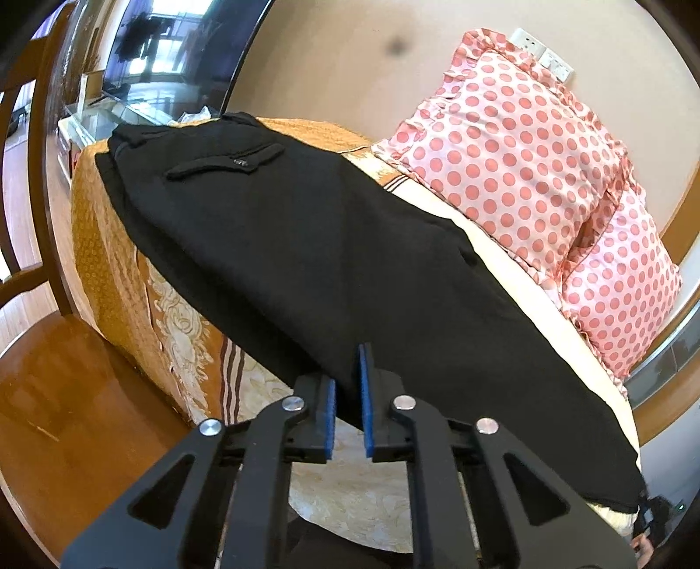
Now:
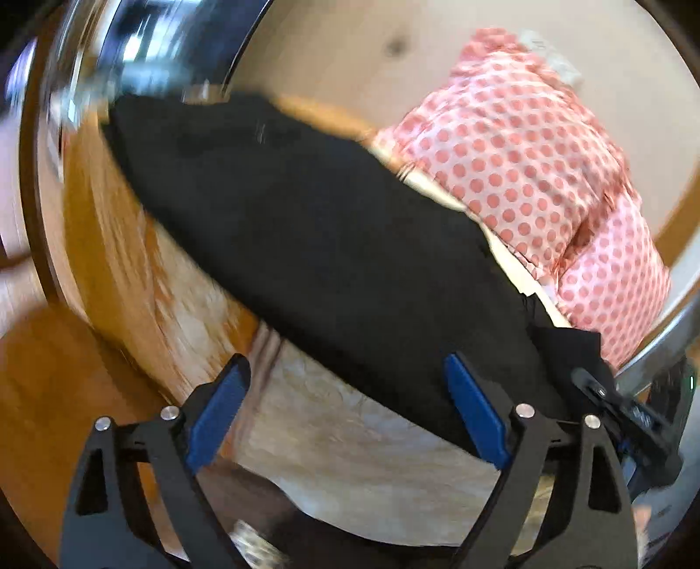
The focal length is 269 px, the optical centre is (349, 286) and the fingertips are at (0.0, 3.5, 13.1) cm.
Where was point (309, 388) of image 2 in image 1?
[270, 395]
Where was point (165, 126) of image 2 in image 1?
[152, 156]
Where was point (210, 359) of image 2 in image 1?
[198, 369]
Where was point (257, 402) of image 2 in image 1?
[236, 407]
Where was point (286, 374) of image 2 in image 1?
[253, 383]
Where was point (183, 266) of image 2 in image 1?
[168, 288]
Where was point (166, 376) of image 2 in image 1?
[170, 385]
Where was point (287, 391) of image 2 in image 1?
[256, 397]
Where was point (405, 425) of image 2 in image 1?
[355, 432]
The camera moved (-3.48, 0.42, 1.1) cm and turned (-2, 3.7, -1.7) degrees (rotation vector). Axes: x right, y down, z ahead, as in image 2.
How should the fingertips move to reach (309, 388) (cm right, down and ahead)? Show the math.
Match in image 1: (270, 395)
Lens distortion: too large to triangulate
Depth by eye ≈ 12.6 cm
Right of the camera ≈ -2.0 cm
Down from the camera ≈ 5.1 cm
From the fingertips = (right, down, depth) - fingertips = (-2.0, 5.1, 12.6) - (0.0, 3.5, 13.1) = (-2.0, 1.6, -0.5) cm
Between the fingers? maybe
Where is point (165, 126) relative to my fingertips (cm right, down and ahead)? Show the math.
Match in image 1: (152, 156)
Lens distortion: too large to triangulate
Depth by eye ≈ 11.6 cm
Right of the camera ≈ -11.6 cm
Down from the camera ≈ -10.1 cm
From the fingertips = (right, down, depth) - fingertips = (-11.6, -10.1, 11.6) - (0.0, 3.5, 13.1) = (-11.6, -13.6, -1.5) cm
Between the fingers? no
